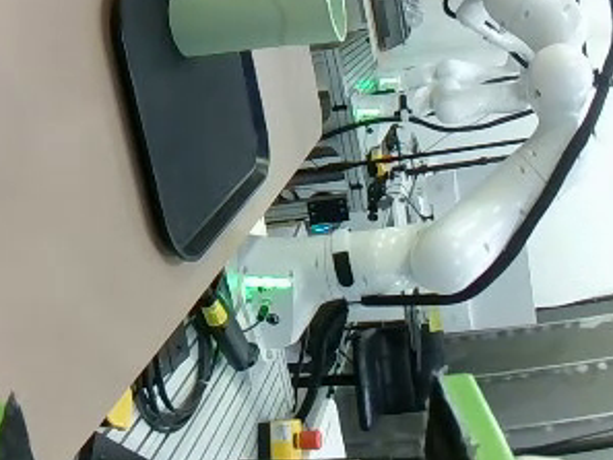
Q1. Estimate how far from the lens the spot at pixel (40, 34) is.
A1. 0.47 metres.

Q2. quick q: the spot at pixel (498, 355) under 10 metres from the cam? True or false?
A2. True.

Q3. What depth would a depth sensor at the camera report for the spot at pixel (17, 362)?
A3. 0.42 metres.

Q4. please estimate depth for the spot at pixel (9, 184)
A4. 0.43 metres.

